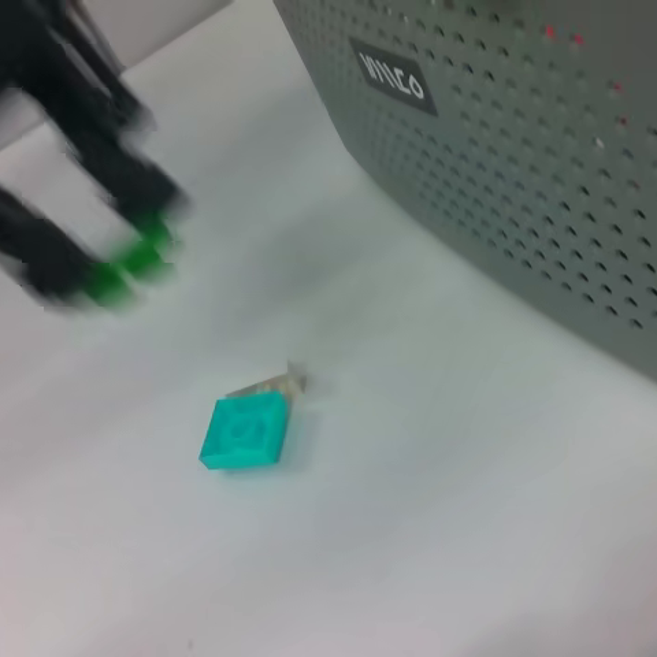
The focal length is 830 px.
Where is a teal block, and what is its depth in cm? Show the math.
Pixel: (248, 424)
Endpoints: (208, 430), (285, 430)
Size in the image = 285 - 208 = 77 px
Physical size ≈ 3.4 cm
Depth = focal length × physical size / size in the image = 830 × 3.4 / 77 = 36.6 cm
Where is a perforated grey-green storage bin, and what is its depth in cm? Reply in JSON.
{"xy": [572, 140], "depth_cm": 22.7}
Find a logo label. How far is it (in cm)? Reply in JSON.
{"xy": [397, 75], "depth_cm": 29.8}
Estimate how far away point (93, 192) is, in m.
0.572
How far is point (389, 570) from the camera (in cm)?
29.1
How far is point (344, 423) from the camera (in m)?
0.344
